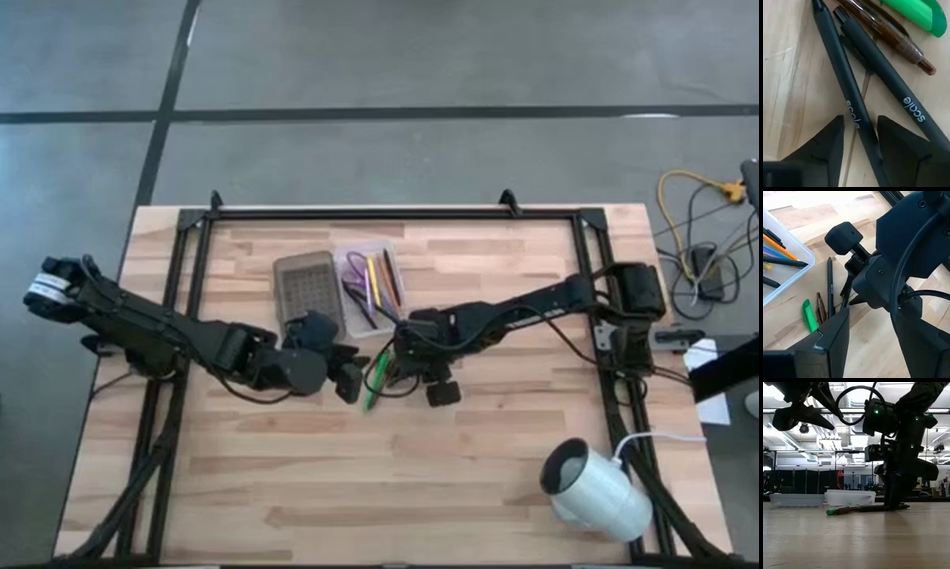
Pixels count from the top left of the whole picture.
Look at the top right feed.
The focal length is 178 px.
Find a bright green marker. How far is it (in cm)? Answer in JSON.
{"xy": [921, 11], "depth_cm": 9.2}
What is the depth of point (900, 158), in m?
0.07
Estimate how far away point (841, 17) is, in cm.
9.4
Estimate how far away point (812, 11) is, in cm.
9.0
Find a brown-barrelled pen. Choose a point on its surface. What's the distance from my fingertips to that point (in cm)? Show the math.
Where the fingertips would meet: at (864, 125), depth ≈ 10.9 cm
Brown-barrelled pen: at (892, 35), depth ≈ 9.3 cm
Forward = object depth - fingertip depth = 9.3 - 10.9 = -1.6 cm
Right of the fingertips ≈ 1.3 cm
Down from the fingertips ≈ -5.0 cm
Straight-line distance = √(forward² + right² + down²) = √((-1.6)² + 1.3² + (-5.0)²) = 5.4 cm
